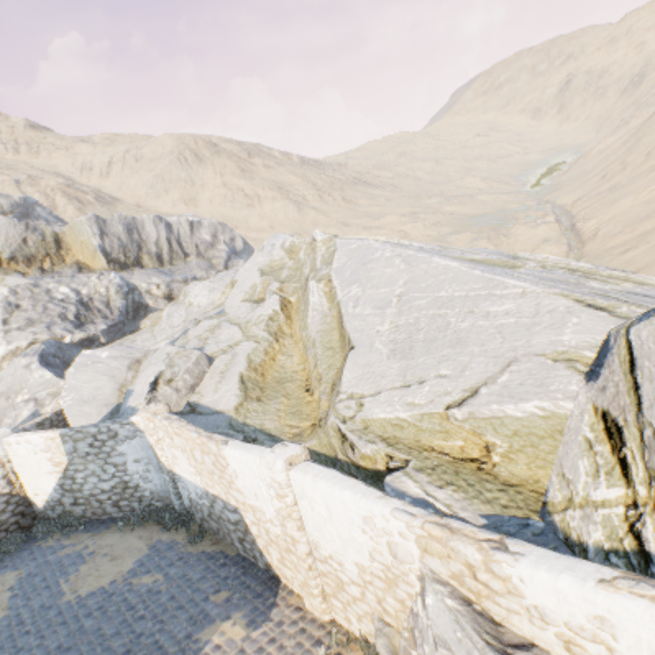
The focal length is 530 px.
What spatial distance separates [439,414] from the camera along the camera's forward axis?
31.3 feet

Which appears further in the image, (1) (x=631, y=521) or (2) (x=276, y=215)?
(2) (x=276, y=215)

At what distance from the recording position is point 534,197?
78239 mm

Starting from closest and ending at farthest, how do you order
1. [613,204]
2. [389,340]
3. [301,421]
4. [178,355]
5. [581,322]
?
[581,322] → [389,340] → [301,421] → [178,355] → [613,204]

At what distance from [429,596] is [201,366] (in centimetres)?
1239

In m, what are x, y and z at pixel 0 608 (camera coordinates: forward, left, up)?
(11.81, 7.95, -6.82)

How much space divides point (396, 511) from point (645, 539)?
9.24ft

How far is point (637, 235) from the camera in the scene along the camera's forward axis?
143 feet

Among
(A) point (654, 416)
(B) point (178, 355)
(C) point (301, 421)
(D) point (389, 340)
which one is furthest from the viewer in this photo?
(B) point (178, 355)

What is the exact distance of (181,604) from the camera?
407 inches

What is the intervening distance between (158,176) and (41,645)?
7936 cm

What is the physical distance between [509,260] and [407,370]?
6410mm

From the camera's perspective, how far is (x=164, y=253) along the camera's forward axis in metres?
38.0

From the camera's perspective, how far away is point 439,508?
7.48 metres

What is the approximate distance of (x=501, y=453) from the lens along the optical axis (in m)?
8.72

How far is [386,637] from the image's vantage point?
24.0 feet

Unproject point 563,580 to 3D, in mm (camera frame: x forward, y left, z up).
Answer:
(4767, -2213, -2382)

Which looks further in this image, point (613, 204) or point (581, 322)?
point (613, 204)

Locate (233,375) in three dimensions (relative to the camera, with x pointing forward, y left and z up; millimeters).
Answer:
(15789, 2864, -1498)

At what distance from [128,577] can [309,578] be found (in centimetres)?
558

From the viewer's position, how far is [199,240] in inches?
1624

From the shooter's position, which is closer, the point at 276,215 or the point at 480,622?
the point at 480,622

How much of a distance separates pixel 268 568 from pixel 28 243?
1233 inches
